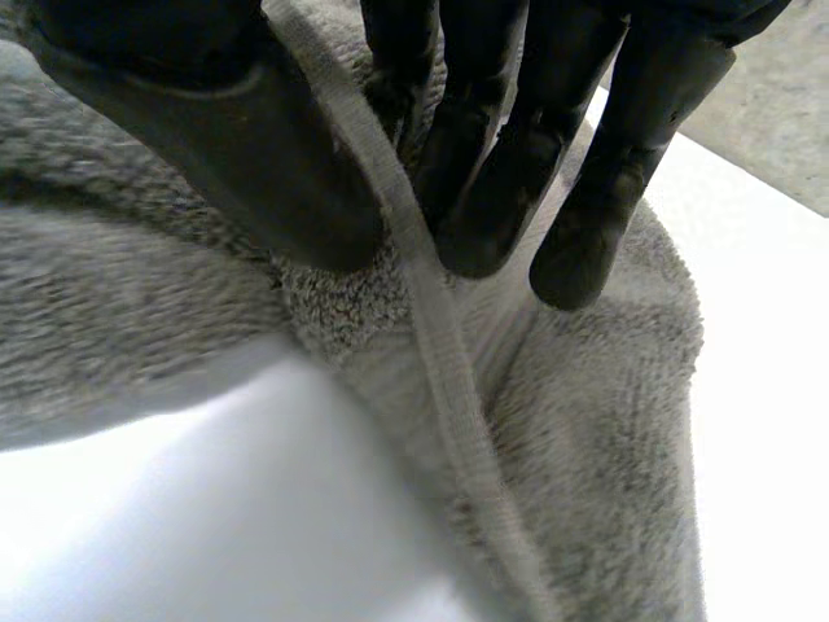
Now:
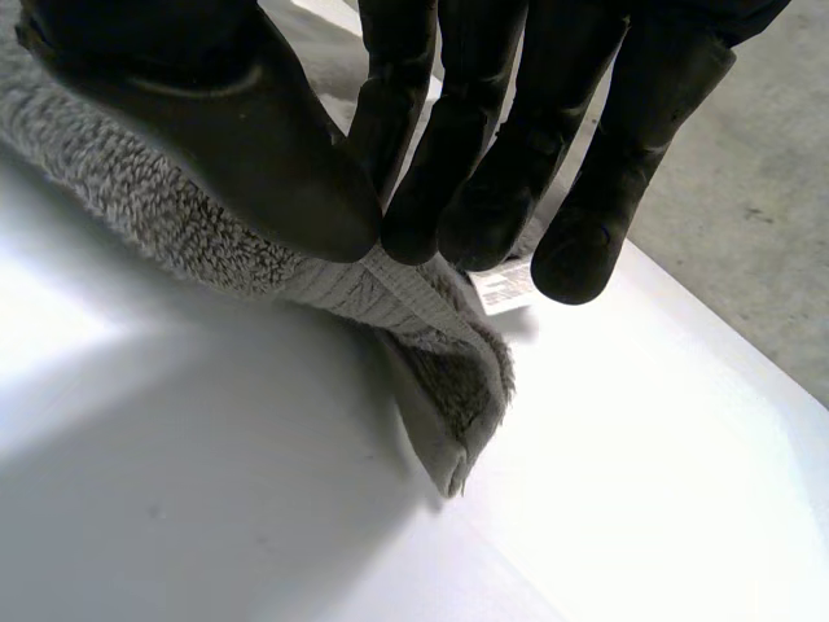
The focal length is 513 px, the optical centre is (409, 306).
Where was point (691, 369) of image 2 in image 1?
out of view
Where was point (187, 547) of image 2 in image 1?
out of view
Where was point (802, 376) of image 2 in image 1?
out of view
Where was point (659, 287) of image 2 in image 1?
out of view
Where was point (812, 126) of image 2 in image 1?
out of view
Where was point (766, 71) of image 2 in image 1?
out of view
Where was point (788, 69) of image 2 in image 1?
out of view
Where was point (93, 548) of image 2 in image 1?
out of view
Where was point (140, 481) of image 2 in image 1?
out of view
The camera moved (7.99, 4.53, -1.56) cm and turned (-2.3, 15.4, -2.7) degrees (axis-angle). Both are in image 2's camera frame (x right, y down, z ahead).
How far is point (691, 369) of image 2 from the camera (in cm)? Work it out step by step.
Same point in image 1: out of view, so can't triangulate
Estimated depth ~ 45.2 cm
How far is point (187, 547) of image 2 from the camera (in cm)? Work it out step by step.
Same point in image 1: out of view, so can't triangulate
Estimated depth ~ 15.5 cm
